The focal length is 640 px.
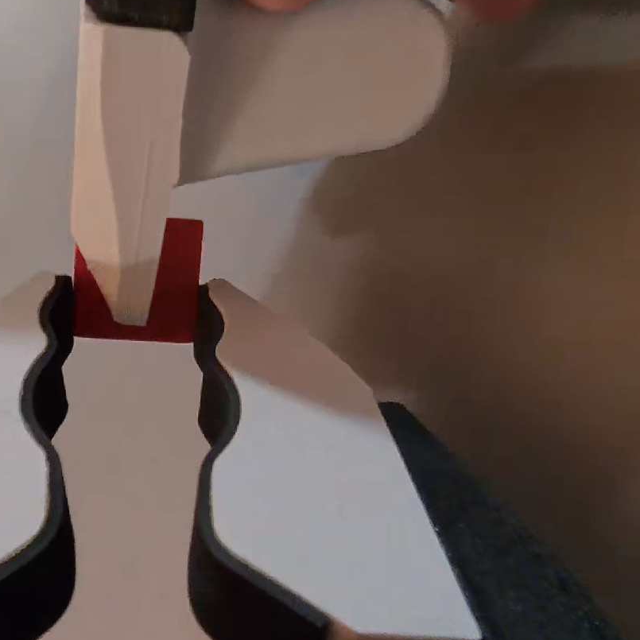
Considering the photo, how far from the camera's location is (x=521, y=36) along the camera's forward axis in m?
0.167

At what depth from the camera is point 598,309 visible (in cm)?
15.0

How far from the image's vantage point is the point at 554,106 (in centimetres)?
16.1

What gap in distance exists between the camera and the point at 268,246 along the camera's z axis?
19.1 cm

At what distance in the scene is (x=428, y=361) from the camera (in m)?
0.164

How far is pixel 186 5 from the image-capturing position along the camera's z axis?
0.085 metres

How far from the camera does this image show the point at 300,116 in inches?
4.17

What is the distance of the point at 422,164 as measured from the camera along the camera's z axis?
17.3 cm

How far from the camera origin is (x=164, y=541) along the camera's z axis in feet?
0.627
